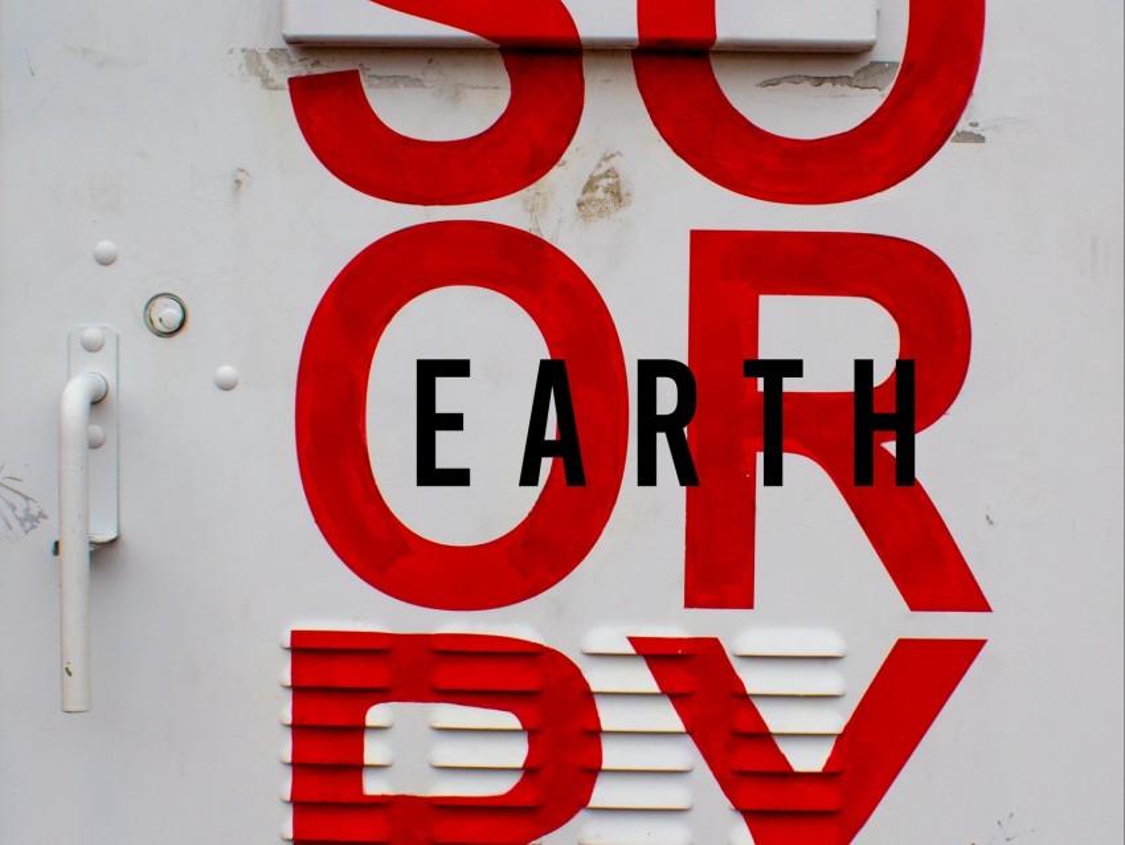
what length is the door handle lever
[millimetres] Tell me briefly. The estimated length of the door handle lever is 200mm.
check: width of the door handle lever < 10mm? No
